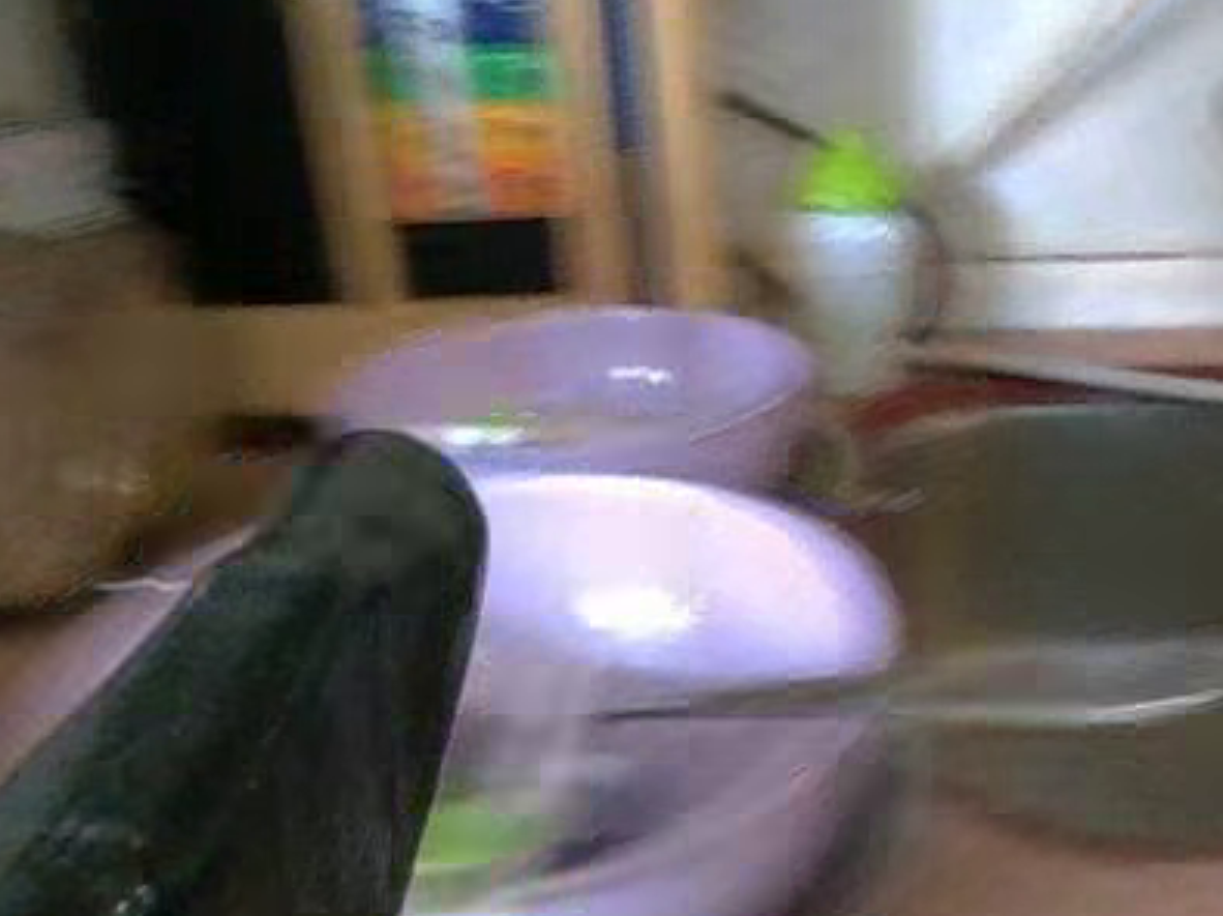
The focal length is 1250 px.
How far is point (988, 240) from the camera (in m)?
0.63
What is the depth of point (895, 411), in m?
0.55
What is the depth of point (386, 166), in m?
0.46
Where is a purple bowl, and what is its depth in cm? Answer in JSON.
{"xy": [696, 395], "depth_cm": 42.9}
